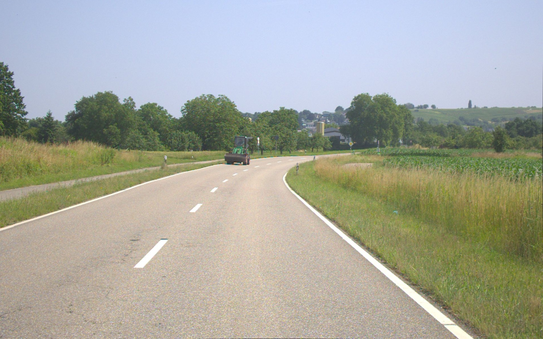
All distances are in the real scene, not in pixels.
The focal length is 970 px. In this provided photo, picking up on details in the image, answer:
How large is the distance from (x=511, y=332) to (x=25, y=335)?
3.99 meters

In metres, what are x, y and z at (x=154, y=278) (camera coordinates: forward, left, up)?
(11.56, 1.37, -1.33)

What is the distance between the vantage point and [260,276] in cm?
1192

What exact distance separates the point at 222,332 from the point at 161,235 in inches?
361

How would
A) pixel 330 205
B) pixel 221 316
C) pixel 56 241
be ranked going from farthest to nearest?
pixel 330 205
pixel 56 241
pixel 221 316

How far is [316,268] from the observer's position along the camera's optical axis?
12.9m

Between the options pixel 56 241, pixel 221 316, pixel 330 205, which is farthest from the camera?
pixel 330 205

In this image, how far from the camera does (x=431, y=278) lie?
11.1 m

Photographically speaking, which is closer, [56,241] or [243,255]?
[243,255]

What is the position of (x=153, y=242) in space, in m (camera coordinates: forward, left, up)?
(16.10, 1.94, -1.27)

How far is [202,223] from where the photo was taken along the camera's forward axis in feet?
67.3

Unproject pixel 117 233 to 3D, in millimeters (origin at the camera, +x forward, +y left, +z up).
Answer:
(17785, 2800, -1223)

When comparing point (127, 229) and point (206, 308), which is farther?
point (127, 229)

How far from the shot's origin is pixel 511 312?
880 cm

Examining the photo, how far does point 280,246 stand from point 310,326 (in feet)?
24.4

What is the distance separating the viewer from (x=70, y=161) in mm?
54536

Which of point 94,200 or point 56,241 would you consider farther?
point 94,200

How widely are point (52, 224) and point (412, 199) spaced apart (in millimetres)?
9821

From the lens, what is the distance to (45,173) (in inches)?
1869

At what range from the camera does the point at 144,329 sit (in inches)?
327

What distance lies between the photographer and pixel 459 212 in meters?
18.9

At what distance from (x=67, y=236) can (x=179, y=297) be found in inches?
284

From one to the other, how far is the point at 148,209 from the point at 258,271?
12250 millimetres
